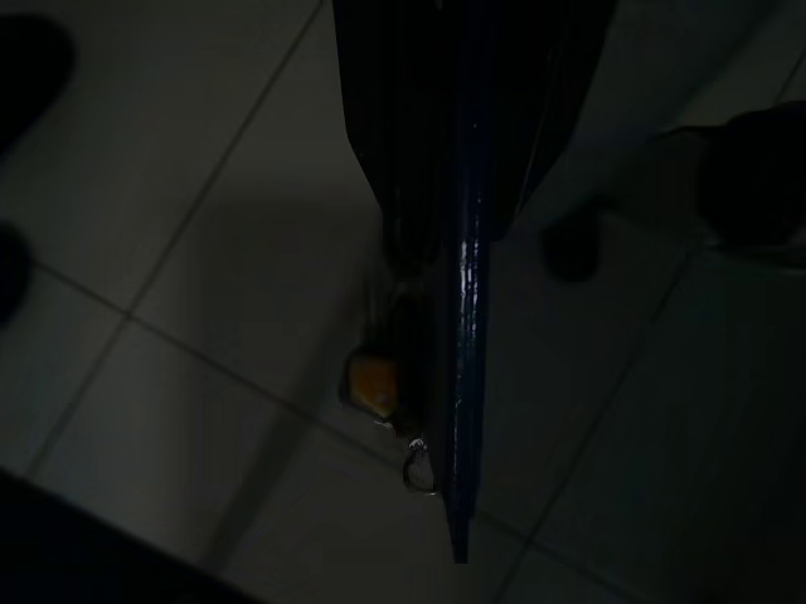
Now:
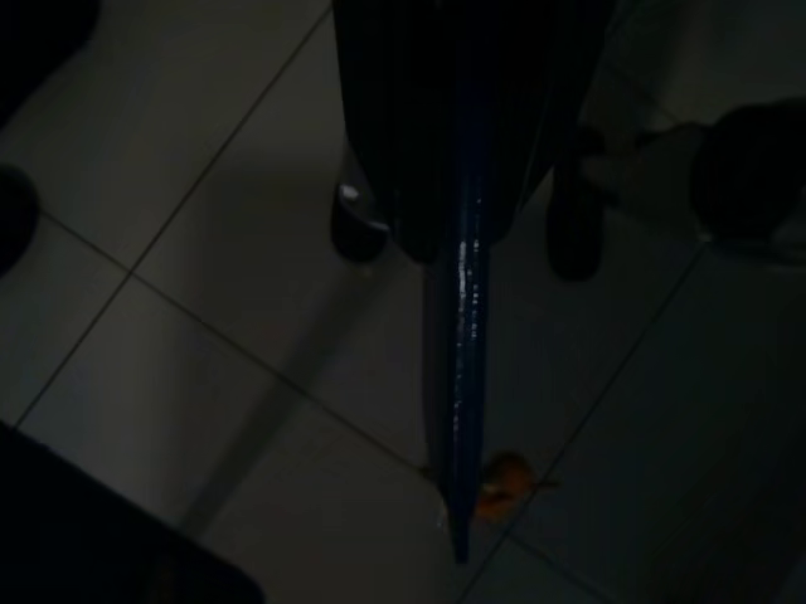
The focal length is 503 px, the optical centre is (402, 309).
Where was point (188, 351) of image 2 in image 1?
[193, 388]
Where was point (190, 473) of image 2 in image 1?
[206, 510]
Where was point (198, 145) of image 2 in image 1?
[185, 182]
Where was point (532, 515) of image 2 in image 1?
[551, 520]
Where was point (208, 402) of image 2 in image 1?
[217, 436]
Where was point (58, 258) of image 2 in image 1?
[55, 307]
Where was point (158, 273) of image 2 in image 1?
[156, 313]
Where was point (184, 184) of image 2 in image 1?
[174, 222]
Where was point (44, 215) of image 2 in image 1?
[38, 266]
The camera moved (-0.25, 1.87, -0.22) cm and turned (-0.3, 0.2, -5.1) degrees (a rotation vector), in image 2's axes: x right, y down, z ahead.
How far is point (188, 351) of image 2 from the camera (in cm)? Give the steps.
In image 1: (193, 388)
Lens distortion: small
Without the rotation = (193, 388) rotated by (0.3, -0.2, 5.1) degrees = (185, 366)
Parallax in y = 366 - 351 = 15 px
Pixels from centre = 366 - 309 = 57 px
Depth = (focal length * move down - pixels from centre * move ahead) / parallax = (503 * 1.87 - 57 * (-0.22)) / 15 = (940.61 - (-12.54)) / 15 = 953.15 / 15 = 63.5 cm
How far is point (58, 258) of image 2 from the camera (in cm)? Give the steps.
In image 1: (55, 307)
Lens distortion: small
Without the rotation = (55, 307) rotated by (0.3, -0.2, 5.1) degrees = (54, 273)
Parallax in y = 273 - 258 = 15 px
Pixels from centre = 273 - 309 = -36 px
Depth = (focal length * move down - pixels from centre * move ahead) / parallax = (503 * 1.87 - (-36) * (-0.22)) / 15 = (940.61 - 7.92) / 15 = 932.69 / 15 = 62.2 cm
